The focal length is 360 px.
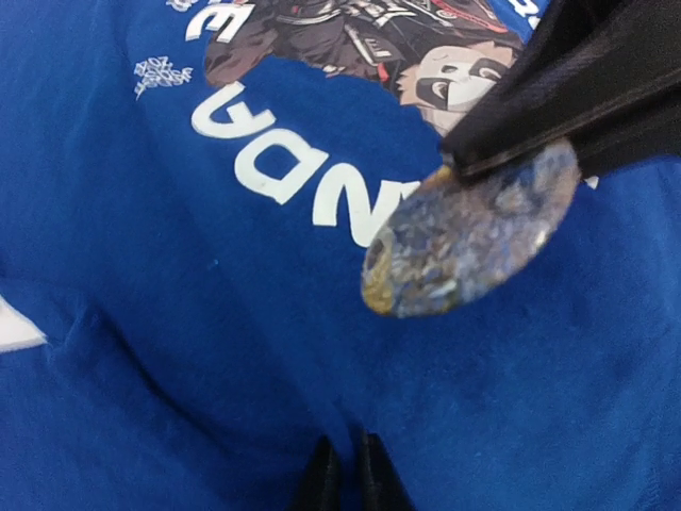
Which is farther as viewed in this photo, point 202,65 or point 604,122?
point 202,65

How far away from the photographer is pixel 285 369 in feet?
0.325

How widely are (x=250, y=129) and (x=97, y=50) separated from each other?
10.9 cm

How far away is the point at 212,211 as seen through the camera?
0.111 metres

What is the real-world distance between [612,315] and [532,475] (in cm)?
6.6

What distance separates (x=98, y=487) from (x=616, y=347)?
0.620 ft

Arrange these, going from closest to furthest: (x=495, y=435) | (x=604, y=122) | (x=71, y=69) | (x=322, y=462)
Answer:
(x=604, y=122) < (x=322, y=462) < (x=495, y=435) < (x=71, y=69)

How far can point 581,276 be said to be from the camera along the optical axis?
0.114 m

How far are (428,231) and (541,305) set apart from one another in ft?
0.242

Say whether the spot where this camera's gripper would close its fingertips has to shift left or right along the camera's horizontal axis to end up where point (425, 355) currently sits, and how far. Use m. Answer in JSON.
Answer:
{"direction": "right", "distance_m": 0.022}

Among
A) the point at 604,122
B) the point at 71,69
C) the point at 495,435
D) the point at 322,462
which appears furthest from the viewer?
the point at 71,69

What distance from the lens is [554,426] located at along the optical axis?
0.318 feet

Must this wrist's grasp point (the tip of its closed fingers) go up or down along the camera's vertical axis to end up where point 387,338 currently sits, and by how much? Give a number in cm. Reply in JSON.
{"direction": "up", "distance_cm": 3.1}

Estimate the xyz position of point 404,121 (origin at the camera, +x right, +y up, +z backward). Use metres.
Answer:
(0.022, 0.053, -0.128)

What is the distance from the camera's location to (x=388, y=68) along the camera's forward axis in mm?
136

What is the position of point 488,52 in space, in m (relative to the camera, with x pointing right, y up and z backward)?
(0.069, 0.102, -0.146)

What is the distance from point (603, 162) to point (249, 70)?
0.134 meters

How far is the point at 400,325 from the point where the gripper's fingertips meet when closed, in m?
0.039

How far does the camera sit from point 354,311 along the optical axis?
105 mm

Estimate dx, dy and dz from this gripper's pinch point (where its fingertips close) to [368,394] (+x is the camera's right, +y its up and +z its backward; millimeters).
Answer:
(5, 15, -5)

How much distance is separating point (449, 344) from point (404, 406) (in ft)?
0.075

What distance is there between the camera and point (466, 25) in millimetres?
151

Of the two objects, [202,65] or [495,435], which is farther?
[202,65]

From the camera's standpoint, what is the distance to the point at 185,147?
0.118 meters

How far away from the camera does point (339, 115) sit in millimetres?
127

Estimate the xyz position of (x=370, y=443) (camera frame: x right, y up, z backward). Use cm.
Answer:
(0.6, -4.5, -8.2)

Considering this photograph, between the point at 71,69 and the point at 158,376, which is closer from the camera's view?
the point at 158,376
